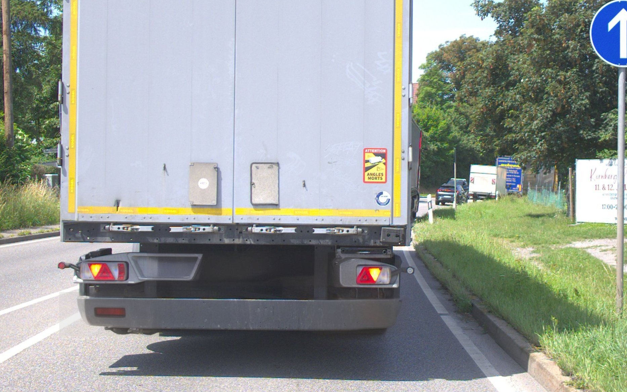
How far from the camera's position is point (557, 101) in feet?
116

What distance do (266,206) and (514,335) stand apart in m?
2.93

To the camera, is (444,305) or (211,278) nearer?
(211,278)

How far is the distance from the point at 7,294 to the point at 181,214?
22.6 ft

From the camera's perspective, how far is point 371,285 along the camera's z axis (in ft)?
27.5

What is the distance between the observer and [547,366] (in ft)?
28.1

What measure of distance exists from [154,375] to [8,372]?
1.17 meters

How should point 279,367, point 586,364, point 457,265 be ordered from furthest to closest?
point 457,265, point 279,367, point 586,364

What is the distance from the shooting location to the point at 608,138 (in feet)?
115

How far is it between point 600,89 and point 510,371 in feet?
89.5

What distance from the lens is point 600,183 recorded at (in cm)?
3231

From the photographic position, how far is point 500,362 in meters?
9.64

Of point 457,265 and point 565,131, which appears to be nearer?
point 457,265

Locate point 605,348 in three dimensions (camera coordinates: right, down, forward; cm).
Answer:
(210, 109, 832)

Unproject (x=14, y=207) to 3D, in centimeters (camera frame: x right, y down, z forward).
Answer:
(-739, 29, 2851)

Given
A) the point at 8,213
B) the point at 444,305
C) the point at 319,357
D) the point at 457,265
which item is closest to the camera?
the point at 319,357

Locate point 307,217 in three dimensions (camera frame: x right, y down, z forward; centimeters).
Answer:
(-4, 15, 823)

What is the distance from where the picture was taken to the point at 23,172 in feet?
109

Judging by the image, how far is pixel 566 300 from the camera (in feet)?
39.3

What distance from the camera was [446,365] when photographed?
9.27 metres

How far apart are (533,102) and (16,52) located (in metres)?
16.8

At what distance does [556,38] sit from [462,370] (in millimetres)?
27761

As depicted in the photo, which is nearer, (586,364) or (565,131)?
(586,364)
